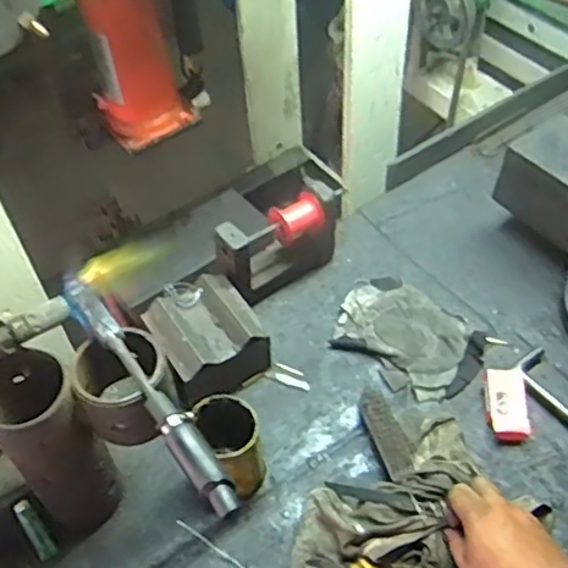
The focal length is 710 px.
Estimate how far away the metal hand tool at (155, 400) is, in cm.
64.0
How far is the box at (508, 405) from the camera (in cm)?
84.5
